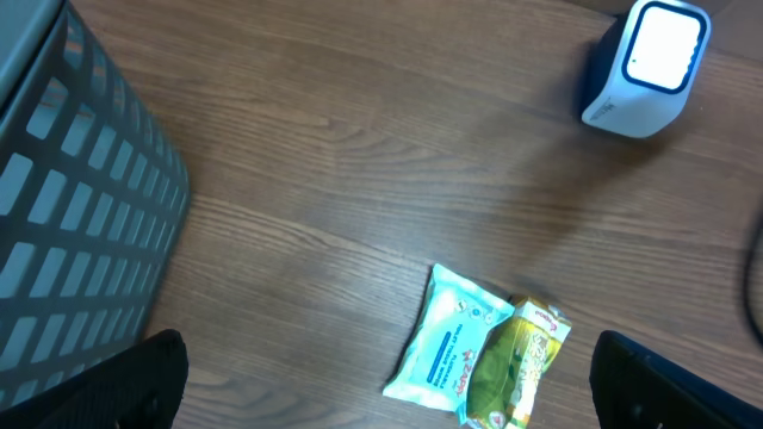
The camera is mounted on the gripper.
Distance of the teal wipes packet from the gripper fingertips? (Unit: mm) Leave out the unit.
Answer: 294
